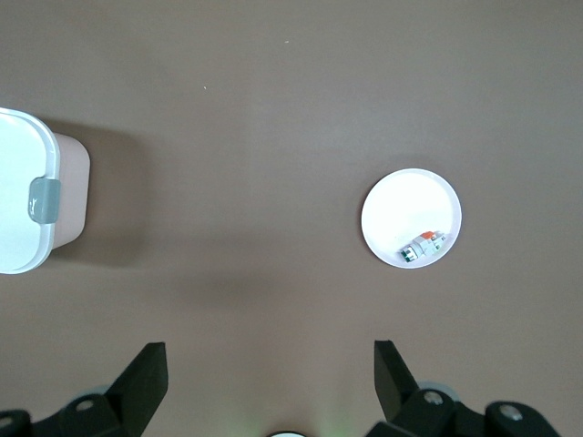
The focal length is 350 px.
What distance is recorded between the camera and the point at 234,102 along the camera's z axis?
2.089ft

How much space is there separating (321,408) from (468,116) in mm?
632

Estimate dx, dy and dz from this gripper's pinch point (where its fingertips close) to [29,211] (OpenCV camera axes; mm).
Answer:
(-369, -72, 338)

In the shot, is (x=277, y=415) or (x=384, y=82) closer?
(x=384, y=82)

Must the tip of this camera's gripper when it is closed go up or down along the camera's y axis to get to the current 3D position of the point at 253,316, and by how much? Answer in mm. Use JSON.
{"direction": "down", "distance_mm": 128}

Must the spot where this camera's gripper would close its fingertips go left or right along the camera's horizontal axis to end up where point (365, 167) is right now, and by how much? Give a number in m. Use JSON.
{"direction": "right", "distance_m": 0.144}

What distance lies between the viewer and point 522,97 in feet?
2.084

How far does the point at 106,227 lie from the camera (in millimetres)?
663

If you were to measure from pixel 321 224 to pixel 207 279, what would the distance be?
0.241 m

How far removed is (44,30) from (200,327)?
610mm

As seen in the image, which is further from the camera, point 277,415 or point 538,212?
point 277,415

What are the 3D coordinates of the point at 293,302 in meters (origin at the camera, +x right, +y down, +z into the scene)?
(0.000, 0.160, 0.682)

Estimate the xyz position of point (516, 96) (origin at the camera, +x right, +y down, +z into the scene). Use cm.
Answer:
(40.4, -22.5, 63.5)

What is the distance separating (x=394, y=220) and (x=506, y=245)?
0.734ft

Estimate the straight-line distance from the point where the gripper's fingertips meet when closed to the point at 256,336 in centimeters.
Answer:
55.6

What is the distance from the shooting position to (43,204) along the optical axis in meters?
0.500

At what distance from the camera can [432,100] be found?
25.05 inches

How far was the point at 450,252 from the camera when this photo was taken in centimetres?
67.0

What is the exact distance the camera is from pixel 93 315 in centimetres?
68.5

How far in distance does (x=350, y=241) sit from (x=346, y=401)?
0.329m

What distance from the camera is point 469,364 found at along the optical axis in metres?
0.697

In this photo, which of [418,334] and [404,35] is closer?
[404,35]

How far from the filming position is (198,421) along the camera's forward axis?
71.2 cm

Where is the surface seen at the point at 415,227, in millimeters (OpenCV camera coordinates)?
(228, 13, 658)

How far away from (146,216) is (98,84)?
0.827ft
